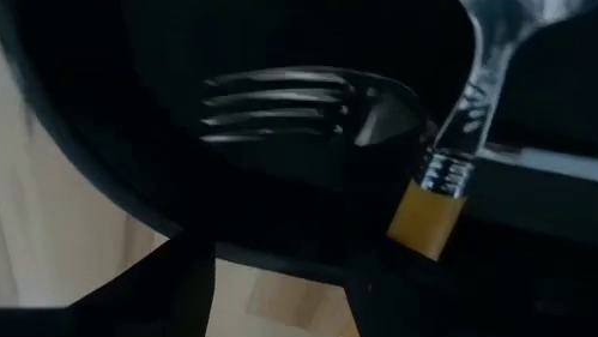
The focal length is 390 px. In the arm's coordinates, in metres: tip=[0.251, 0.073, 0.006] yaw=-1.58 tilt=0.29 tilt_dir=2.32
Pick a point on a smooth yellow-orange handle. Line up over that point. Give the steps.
Smooth yellow-orange handle: pixel (427, 216)
Where the gripper would land: (286, 239)
Error right in the picture ≈ 0.035 m
Error up in the picture ≈ 0.012 m
Picture right, in the arm's axes = (cos(yaw), sin(yaw)) = (cos(-1.58), sin(-1.58)) = (-0.009, -1.000)
Picture up, in the arm's axes = (-sin(yaw), cos(yaw)) = (1.000, -0.009)
Move = error right * picture right + error up * picture up = 0.035 * (-0.009, -1.000) + 0.012 * (1.000, -0.009) = (0.012, -0.035) m
Goal = tip + move = (0.251, 0.073) + (0.012, -0.035) = (0.263, 0.038) m
Length of the move = sqrt(0.012^2 + (-0.035)^2) = 0.037 m
Already lined up (within 0.02 m)? 0.037 >= 0.02, so no
